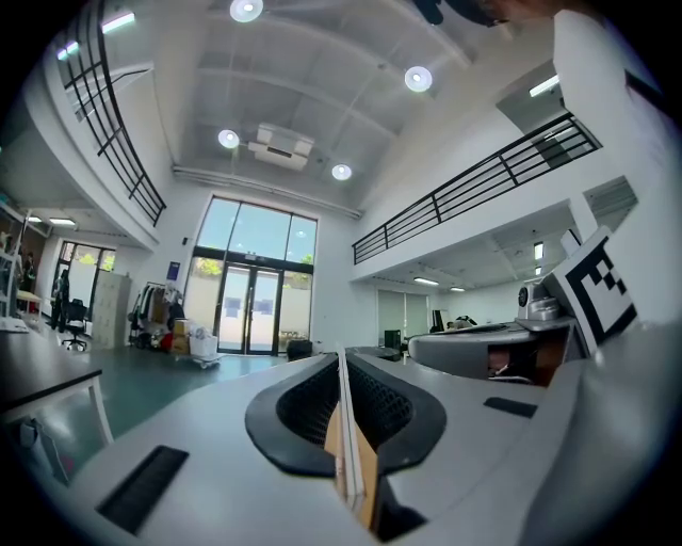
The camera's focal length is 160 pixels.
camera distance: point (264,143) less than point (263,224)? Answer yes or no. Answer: Yes
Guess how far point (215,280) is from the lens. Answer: ~3.48 meters
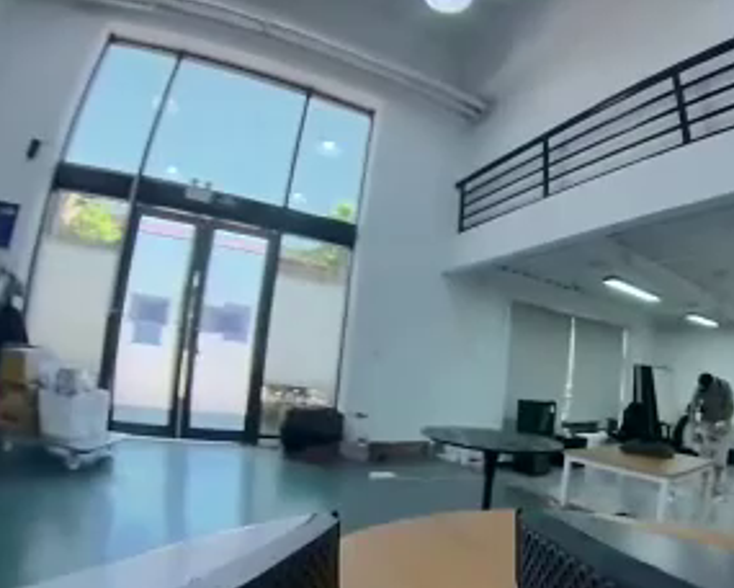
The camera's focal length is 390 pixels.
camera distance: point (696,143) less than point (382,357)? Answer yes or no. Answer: Yes
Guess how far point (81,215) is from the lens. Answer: ~3.59 meters
